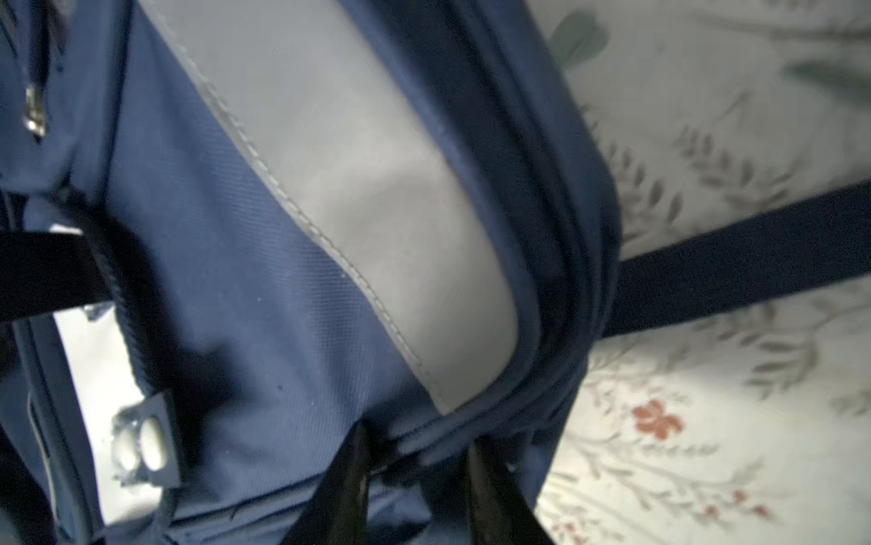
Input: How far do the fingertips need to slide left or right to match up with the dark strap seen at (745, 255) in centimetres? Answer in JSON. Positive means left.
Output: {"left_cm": -10.6}
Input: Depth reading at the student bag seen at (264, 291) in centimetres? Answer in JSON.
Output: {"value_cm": 9.2}
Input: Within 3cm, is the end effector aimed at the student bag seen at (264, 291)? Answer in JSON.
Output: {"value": false}
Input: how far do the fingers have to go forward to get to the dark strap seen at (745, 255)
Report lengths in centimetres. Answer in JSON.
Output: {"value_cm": 2.7}
